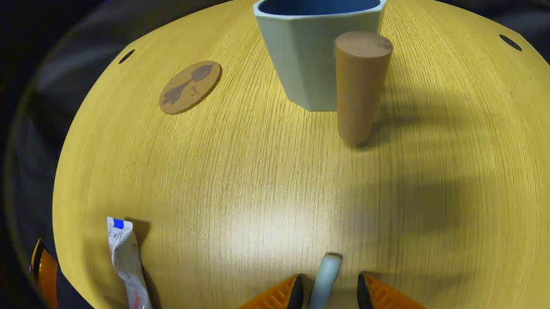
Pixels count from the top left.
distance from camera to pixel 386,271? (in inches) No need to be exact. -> Roughly 4in
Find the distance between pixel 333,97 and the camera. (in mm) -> Roughly 147mm
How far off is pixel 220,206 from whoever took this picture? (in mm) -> Roughly 158mm
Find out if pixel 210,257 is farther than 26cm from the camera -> No
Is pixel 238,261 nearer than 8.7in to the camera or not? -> Yes
